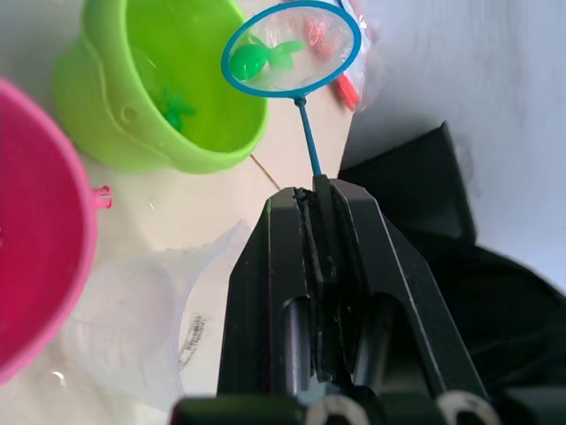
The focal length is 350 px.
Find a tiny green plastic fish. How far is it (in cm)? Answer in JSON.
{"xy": [250, 57], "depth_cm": 18.5}
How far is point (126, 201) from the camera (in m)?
0.227
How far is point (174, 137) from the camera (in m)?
0.166
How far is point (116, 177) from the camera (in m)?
0.224
